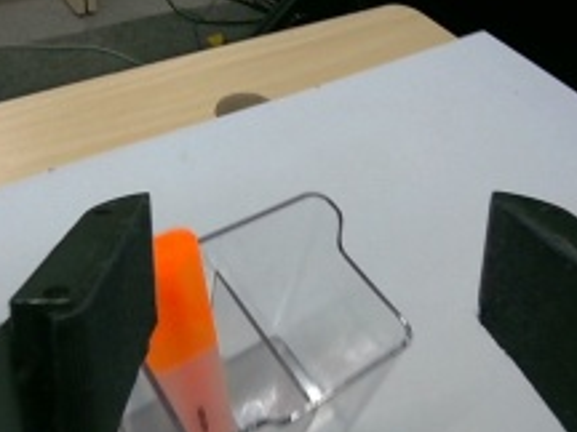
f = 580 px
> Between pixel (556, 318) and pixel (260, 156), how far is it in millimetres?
296 millimeters
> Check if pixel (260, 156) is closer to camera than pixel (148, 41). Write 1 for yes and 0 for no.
1
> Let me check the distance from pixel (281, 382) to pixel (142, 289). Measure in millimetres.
I get 174 millimeters.
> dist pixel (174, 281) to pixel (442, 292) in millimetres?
Close to 192 millimeters.
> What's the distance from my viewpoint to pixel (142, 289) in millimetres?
Its depth is about 101 millimeters.
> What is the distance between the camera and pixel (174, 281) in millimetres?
It's about 169 millimeters away.
